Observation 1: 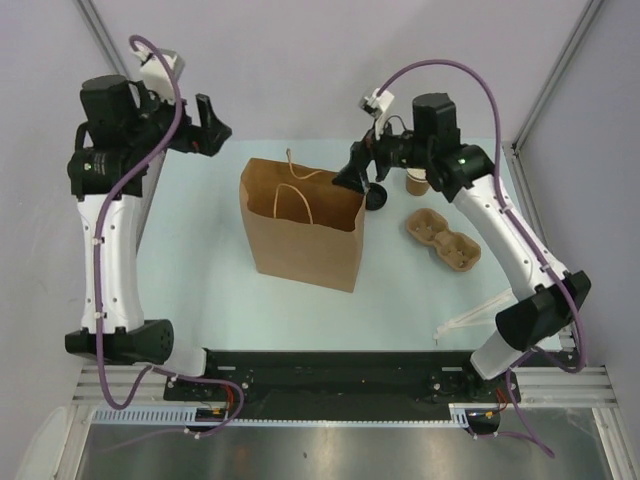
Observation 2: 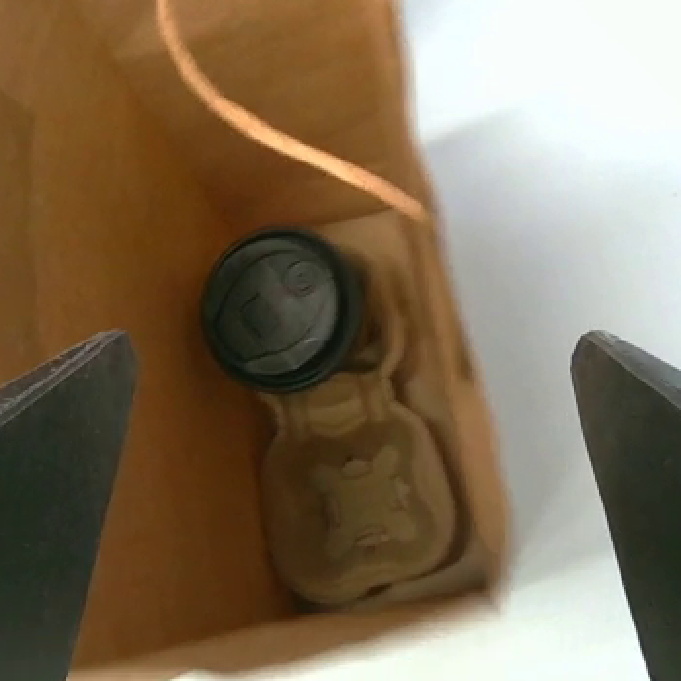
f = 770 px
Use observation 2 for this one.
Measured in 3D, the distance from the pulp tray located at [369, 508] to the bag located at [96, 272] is 22.3 cm.
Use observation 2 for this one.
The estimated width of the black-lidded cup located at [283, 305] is 8.2 cm.
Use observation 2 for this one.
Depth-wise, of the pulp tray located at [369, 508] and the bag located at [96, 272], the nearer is the bag.
